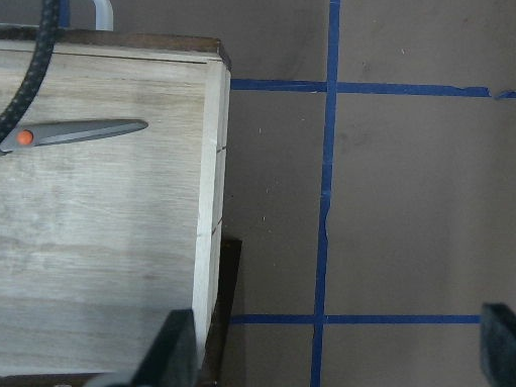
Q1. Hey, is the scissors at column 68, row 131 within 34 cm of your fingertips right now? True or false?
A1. True

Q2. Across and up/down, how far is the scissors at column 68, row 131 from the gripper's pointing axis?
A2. Left 17.5 cm / up 5.0 cm

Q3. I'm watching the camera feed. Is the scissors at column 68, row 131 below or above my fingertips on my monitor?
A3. Above

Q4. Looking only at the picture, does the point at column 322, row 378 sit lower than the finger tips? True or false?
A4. True

